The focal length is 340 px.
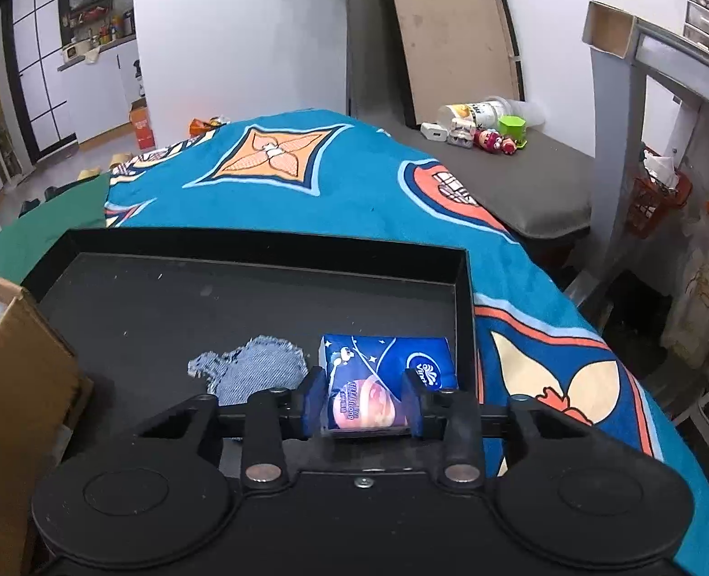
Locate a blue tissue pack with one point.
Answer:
(382,362)

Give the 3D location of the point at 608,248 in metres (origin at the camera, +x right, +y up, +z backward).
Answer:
(0.345, 0.056, -0.364)

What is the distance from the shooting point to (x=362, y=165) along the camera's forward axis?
14.53 inches

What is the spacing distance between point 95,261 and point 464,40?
2.491 feet

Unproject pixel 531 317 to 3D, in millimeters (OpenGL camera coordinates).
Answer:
(122, -20, -211)

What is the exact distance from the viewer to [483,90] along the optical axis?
0.60 meters

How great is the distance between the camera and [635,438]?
0.475 ft

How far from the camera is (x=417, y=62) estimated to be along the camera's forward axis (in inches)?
20.28

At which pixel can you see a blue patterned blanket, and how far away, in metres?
[354, 176], 0.355 metres

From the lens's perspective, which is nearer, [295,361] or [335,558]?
[335,558]

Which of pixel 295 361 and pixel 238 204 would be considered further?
pixel 238 204

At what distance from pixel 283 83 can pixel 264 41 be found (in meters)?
0.23

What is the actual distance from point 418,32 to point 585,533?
2.334 ft

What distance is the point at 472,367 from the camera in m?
0.15

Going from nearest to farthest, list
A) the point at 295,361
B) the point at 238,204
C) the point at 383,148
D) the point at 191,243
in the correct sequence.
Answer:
the point at 295,361 < the point at 191,243 < the point at 238,204 < the point at 383,148

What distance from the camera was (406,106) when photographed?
0.56 m

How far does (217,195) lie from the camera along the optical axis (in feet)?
1.15

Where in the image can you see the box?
(27, 358)

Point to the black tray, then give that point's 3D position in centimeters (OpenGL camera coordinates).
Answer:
(264, 249), at (-6.7, 2.9, -24.6)

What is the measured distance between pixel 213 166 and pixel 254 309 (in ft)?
0.91

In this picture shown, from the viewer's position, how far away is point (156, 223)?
12.65 inches
